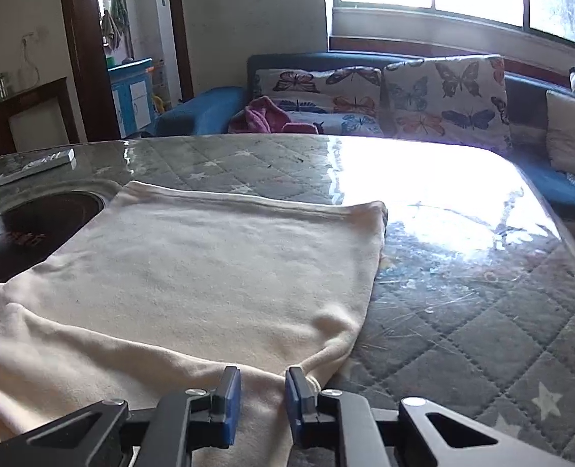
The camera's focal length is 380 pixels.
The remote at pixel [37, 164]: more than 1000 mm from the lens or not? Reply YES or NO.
NO.
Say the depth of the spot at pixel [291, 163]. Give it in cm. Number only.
47.3
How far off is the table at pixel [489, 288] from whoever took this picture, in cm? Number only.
24.9
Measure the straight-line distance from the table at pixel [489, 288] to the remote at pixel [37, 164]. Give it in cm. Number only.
68.6
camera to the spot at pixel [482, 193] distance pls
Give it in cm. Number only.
39.0
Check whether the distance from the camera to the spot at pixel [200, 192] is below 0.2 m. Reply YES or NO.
NO.
